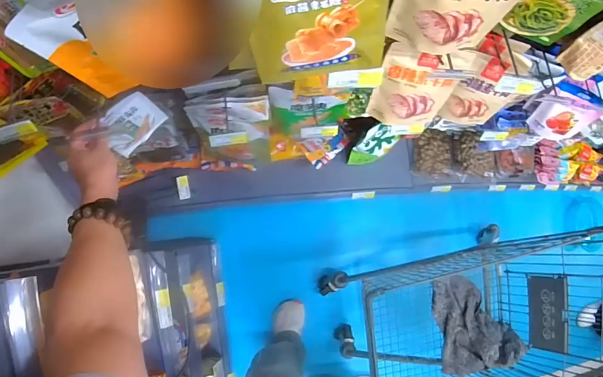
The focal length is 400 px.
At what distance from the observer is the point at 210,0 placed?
0.544 m

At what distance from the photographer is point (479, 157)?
1.374m

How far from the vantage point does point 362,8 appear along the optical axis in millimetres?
432

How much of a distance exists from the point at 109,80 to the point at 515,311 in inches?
49.54

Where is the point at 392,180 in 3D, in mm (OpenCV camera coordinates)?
(332, -35, 1429)

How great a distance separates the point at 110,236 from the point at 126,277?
2.55 inches

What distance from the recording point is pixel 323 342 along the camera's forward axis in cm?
151.6

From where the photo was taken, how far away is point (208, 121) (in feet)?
3.068

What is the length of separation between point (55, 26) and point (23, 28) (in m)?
0.037

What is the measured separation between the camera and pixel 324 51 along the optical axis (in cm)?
49.3

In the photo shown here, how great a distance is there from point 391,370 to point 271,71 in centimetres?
94.8

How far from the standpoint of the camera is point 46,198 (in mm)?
1052

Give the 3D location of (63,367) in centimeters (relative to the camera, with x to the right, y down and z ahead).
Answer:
(-22.6, 16.2, 29.8)

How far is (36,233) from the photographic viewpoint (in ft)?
3.229

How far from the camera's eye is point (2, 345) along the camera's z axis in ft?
0.896

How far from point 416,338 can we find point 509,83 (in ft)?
2.707

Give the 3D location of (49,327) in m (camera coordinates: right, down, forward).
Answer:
(-0.254, 0.131, 0.323)

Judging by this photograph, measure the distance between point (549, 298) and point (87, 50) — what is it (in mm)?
1230
